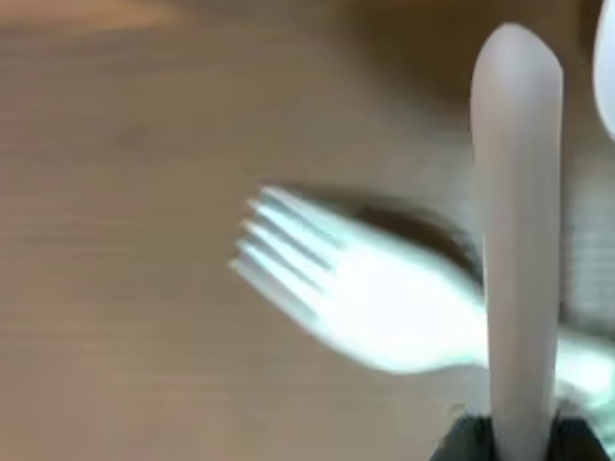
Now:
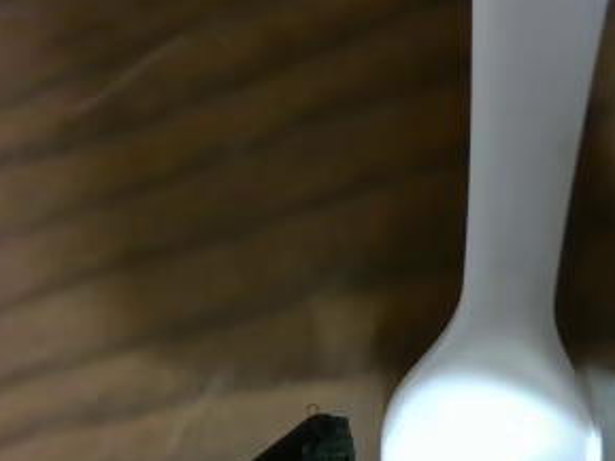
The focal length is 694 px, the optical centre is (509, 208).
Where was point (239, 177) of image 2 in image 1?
out of view
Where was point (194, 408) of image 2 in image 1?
out of view
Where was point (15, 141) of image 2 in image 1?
out of view
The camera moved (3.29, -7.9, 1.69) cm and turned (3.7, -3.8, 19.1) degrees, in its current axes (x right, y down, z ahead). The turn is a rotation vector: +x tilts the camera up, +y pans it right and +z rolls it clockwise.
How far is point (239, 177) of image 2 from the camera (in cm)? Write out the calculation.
Same point in image 1: out of view, so can't triangulate
Estimated depth ~ 9.8 cm
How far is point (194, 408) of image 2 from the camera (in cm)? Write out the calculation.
Same point in image 1: out of view, so can't triangulate
Estimated depth ~ 11.1 cm
